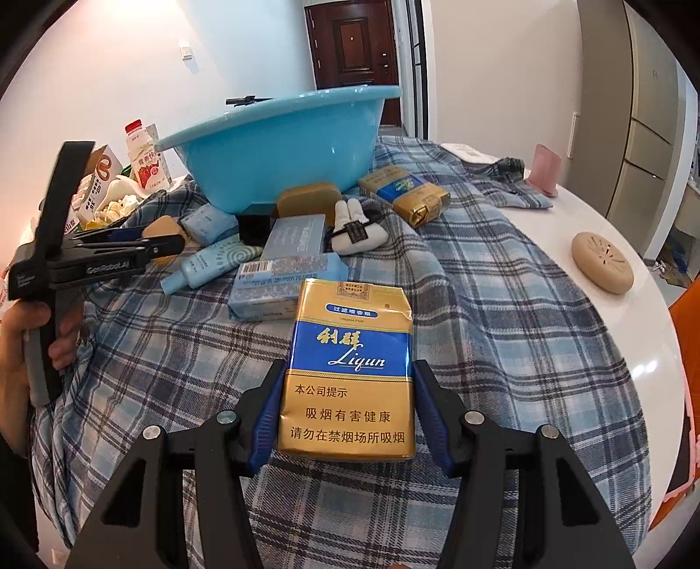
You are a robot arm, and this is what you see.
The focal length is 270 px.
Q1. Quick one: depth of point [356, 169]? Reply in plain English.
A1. Point [356, 169] has a depth from the camera of 26.7 cm.

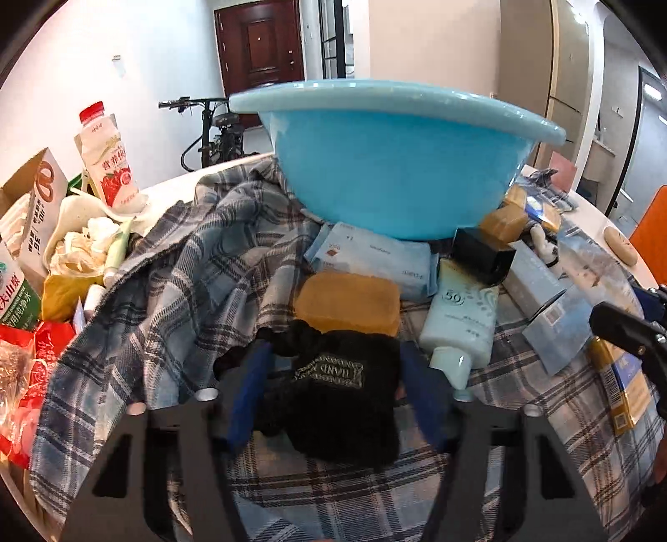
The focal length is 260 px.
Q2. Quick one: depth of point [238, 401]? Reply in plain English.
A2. Point [238, 401] has a depth from the camera of 7.0 cm.

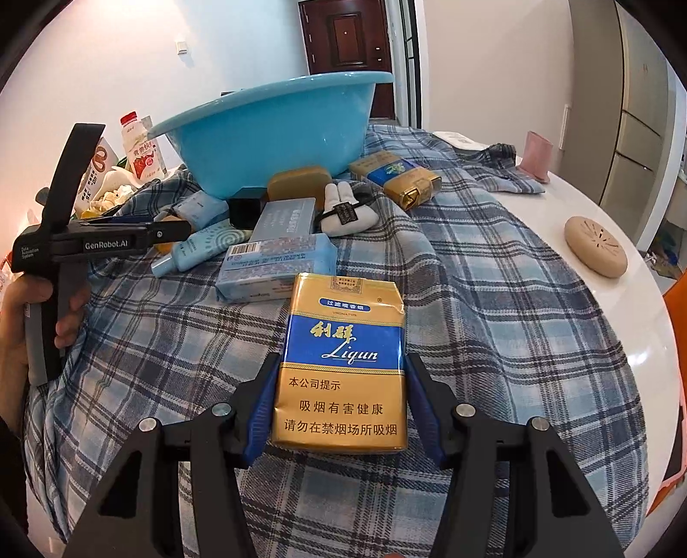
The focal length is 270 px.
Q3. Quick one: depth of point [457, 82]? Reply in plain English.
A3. Point [457, 82] has a depth from the camera of 105.2 cm.

